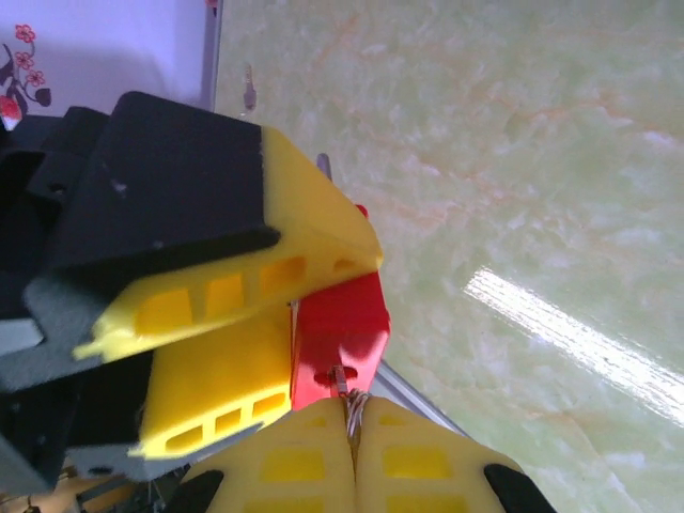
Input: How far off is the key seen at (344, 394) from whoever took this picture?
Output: 9.4 centimeters
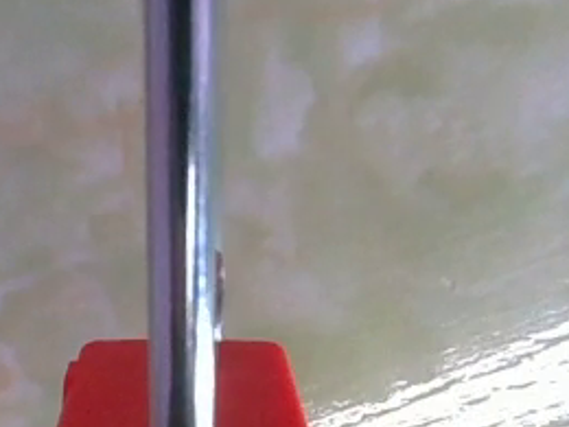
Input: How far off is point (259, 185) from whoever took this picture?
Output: 13.2 centimeters
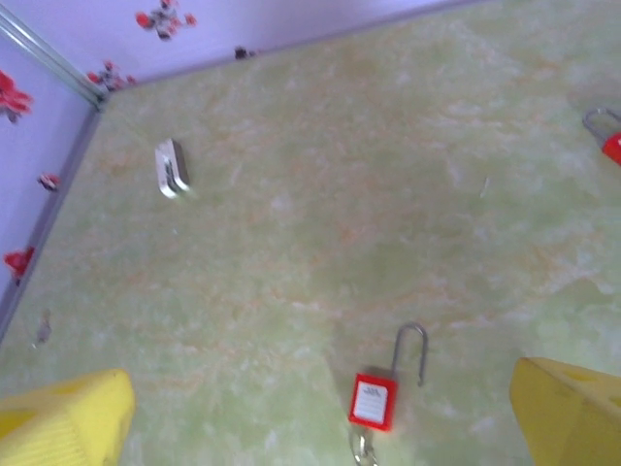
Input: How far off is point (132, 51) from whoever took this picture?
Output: 75.3 centimeters
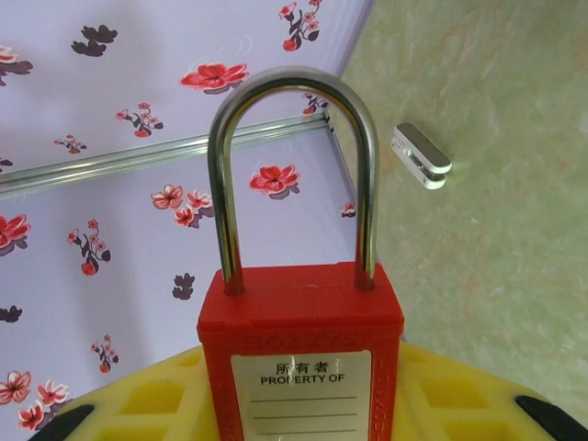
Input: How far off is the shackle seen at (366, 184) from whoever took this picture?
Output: 6.8 centimeters
